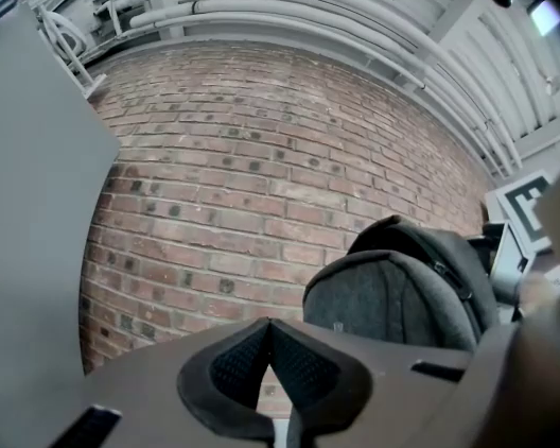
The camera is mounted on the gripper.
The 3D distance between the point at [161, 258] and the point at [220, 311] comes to 21 cm.
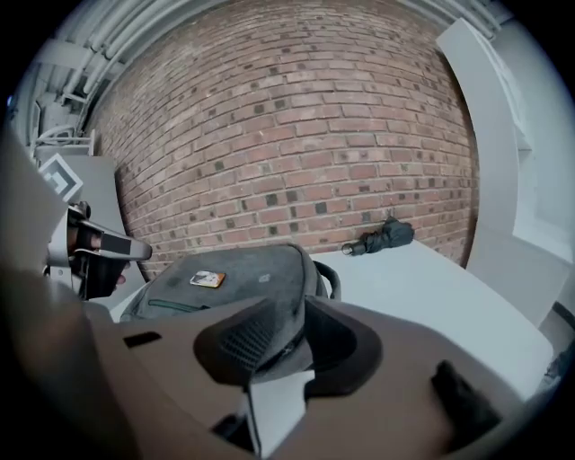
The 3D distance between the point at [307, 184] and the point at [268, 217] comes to 20 cm.
